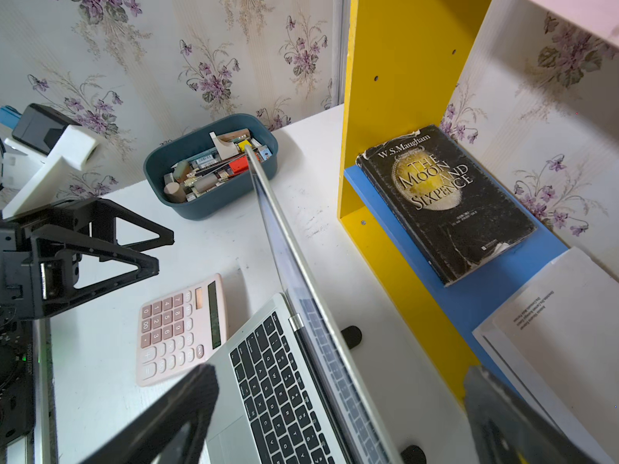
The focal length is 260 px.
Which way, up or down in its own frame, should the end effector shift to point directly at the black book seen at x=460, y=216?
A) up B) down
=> B)
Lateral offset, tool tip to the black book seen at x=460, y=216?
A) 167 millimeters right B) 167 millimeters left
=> A)
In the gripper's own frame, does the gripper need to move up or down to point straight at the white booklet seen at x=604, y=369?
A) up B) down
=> B)
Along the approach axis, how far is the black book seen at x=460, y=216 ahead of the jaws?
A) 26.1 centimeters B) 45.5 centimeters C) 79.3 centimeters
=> A)
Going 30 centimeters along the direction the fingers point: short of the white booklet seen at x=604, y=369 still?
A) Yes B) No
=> B)
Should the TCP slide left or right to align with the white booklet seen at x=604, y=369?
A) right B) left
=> A)
